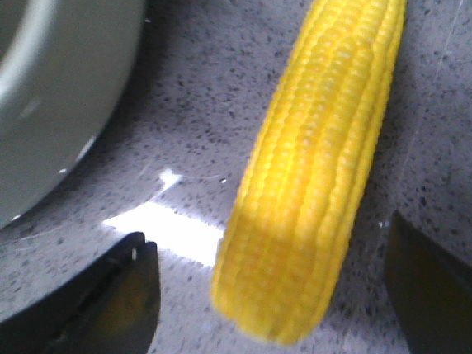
[INFO] the corn at pixel (283, 250) L-R distance from jaws (mm; use signs: + is right): 5
[INFO] the corn at pixel (283, 250) distance along gripper axis (mm): 31
